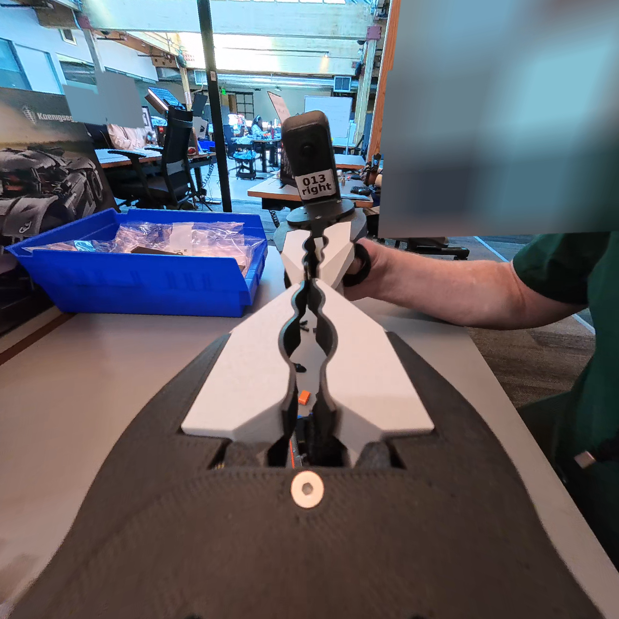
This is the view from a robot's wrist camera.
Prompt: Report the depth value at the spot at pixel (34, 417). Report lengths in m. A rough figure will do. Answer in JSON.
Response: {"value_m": 0.25}

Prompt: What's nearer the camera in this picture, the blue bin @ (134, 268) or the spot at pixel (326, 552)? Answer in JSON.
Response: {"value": "spot at pixel (326, 552)"}

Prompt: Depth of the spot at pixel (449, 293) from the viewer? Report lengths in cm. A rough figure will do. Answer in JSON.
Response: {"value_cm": 37}

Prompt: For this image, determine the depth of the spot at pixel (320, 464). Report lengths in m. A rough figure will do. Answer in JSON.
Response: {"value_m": 0.21}

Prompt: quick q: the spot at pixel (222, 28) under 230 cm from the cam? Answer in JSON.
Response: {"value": false}

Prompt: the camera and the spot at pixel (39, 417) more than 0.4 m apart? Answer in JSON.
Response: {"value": false}

